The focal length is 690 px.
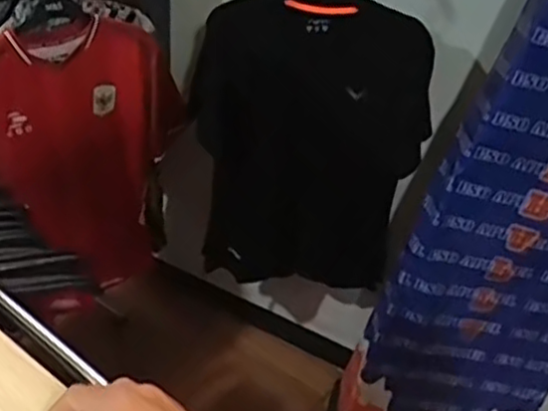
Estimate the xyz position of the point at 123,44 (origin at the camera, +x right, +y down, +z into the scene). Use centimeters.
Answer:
(-29.4, -31.5, 134.6)

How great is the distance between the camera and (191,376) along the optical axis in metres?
1.90

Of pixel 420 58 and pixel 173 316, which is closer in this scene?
pixel 420 58

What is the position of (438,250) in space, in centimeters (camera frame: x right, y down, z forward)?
(30.9, 8.4, 131.5)

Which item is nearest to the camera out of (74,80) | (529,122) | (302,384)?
(529,122)

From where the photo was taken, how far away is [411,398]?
1492mm

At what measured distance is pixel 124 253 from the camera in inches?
63.72

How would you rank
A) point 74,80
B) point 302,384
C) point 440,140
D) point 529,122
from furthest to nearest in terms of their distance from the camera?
point 302,384
point 440,140
point 74,80
point 529,122

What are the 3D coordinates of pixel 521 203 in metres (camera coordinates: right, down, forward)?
(0.452, -0.004, 1.277)

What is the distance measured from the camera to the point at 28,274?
3.461 ft

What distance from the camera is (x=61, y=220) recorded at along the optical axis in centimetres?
142.7

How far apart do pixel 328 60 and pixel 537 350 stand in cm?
73.8

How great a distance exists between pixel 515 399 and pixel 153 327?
3.090 feet

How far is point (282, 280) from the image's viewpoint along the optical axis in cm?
177.0

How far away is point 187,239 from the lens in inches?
71.23

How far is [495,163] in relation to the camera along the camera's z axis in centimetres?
122.5

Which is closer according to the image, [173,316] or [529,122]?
[529,122]

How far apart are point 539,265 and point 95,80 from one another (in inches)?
36.69

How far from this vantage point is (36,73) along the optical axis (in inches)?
49.55

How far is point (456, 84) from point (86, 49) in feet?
2.45

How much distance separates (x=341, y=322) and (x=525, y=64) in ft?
2.94

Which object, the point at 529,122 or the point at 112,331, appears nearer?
the point at 529,122

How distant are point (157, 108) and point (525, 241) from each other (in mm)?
789
